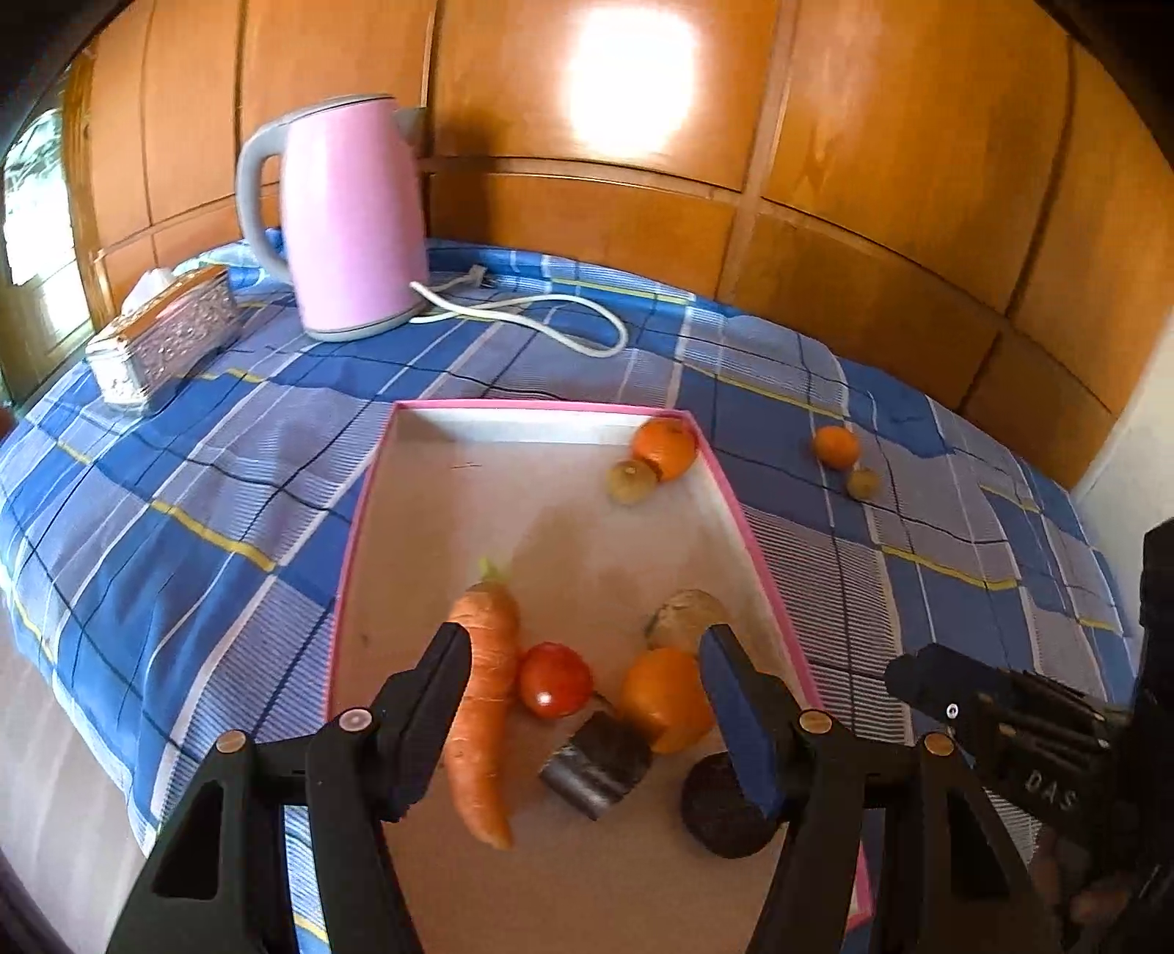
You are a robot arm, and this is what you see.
**Is the pink kettle nearer to the camera than the carrot, or the other way round?**
carrot

**Is the dark round fruit at (726, 815) nearer to the camera than the small pale fruit at (630, 481), or the other way round?**
dark round fruit

**Measure the width of the small pale fruit at (630, 481) from the image. Answer in centimetres.**
2.9

**From where this photo was taken, how far away is the tomato (centimetres)?**
15.9

